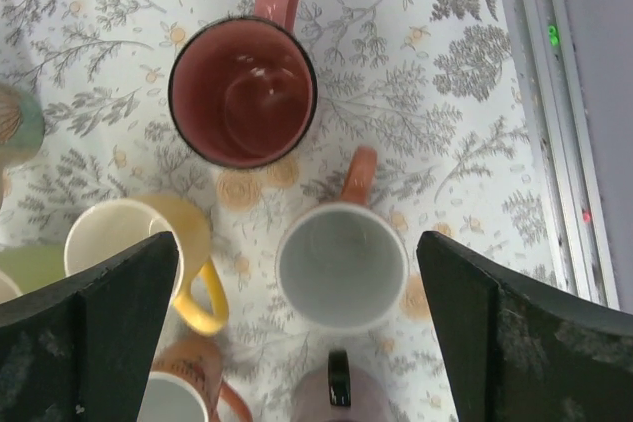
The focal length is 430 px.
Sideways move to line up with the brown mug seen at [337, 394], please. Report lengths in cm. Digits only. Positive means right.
2.7
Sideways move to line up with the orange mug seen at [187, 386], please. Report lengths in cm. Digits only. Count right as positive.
-7.6
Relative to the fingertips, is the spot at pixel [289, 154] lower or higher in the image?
higher
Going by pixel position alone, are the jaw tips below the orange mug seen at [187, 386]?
no
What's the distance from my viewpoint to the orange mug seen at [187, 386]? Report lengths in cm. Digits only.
29.4
